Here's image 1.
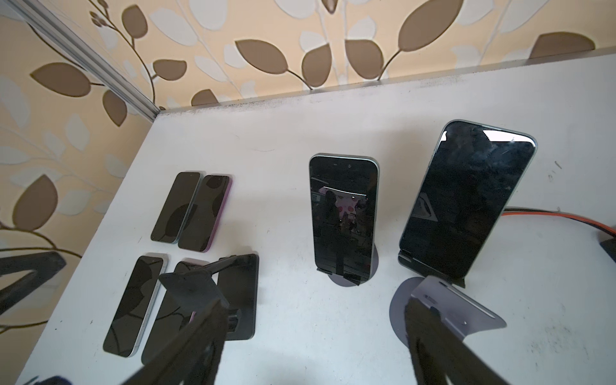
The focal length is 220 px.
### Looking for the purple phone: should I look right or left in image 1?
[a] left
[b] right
[a] left

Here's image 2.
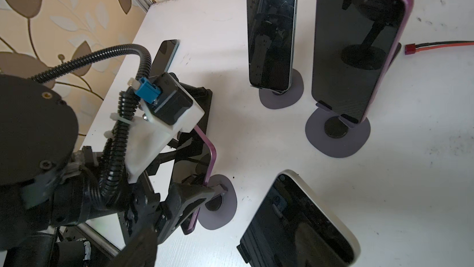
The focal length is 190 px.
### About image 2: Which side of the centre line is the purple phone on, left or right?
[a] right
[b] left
[a] right

